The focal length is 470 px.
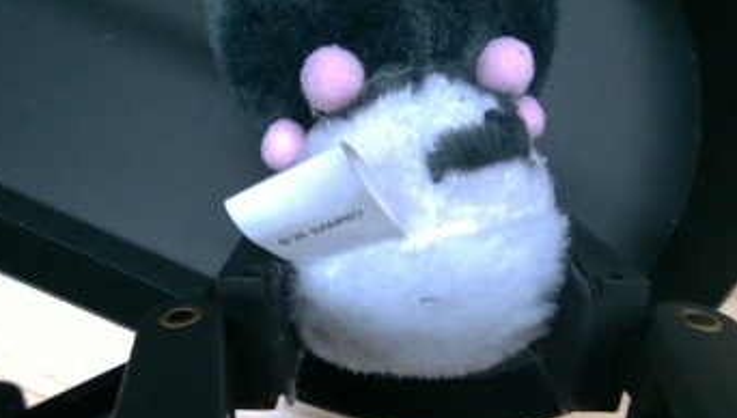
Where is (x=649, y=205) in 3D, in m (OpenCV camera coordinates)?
(0.077, -0.001, 0.128)

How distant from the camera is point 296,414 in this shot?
0.411ft

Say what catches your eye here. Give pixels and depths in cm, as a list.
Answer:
- black oval tray (54, 123): 12.7 cm

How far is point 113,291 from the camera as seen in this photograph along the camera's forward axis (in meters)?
0.110

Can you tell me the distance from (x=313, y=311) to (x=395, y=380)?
51mm

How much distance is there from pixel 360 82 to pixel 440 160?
1.6cm

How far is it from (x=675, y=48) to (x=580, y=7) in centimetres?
2.9

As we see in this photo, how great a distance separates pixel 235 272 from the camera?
0.245ft

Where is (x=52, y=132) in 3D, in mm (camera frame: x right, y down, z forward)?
(-86, -21, 127)

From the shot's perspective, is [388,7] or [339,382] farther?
[339,382]

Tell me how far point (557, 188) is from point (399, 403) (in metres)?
0.070

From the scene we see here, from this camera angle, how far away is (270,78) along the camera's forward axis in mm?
73

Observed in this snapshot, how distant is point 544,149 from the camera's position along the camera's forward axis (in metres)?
0.128

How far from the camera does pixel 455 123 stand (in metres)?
0.063

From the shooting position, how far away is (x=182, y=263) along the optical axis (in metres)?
0.126

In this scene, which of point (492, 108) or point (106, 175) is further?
point (106, 175)

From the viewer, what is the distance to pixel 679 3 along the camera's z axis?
0.423 ft
